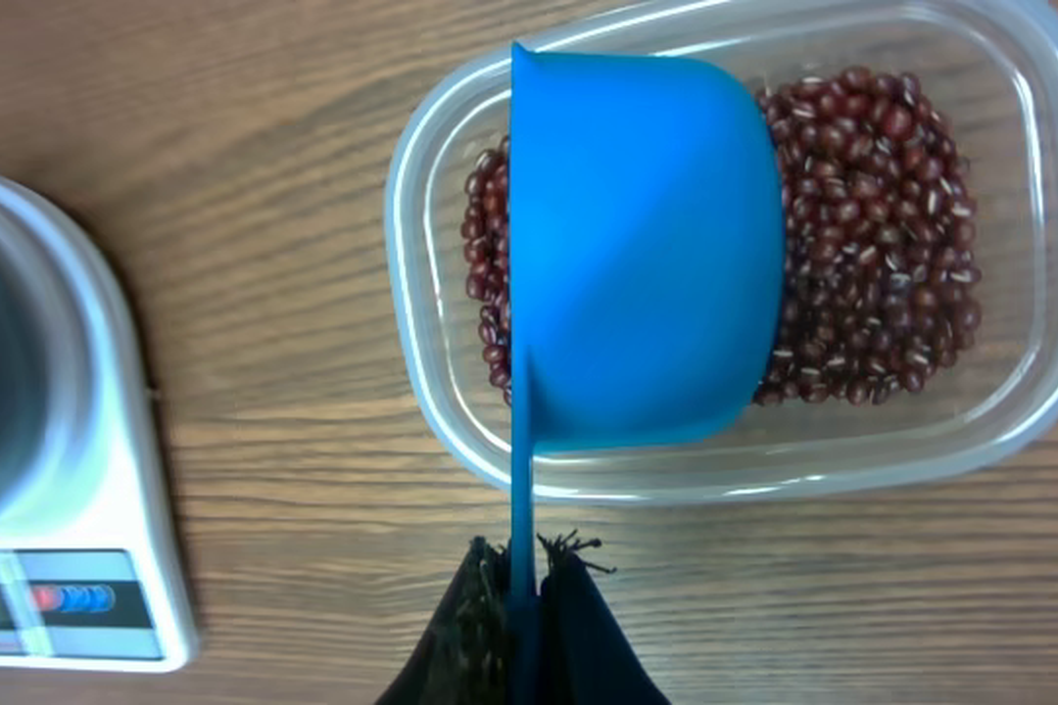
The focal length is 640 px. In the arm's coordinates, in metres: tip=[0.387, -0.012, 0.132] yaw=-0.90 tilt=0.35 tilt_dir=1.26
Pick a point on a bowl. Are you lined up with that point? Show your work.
Bowl: pixel (992, 49)
Going straight down, the gripper lands at: (600, 443)
Gap right in the picture ≈ 0.088 m
Gap up in the picture ≈ 0.096 m
Picture right, in the arm's axes = (cos(yaw), sin(yaw)) = (cos(-0.90), sin(-0.90)) = (0.622, -0.783)
Picture up, in the arm's axes = (-sin(yaw), cos(yaw)) = (0.783, 0.622)
Move = gap right × picture right + gap up × picture up = 0.088 × (0.622, -0.783) + 0.096 × (0.783, 0.622) = (0.130, -0.009) m
Target = tip + move = (0.387, -0.012) + (0.130, -0.009) = (0.517, -0.021) m
Distance to move = √(0.130² + (-0.009)²) = 0.130 m
Lined up (within 0.02 m)? 0.130 ≥ 0.02, so no
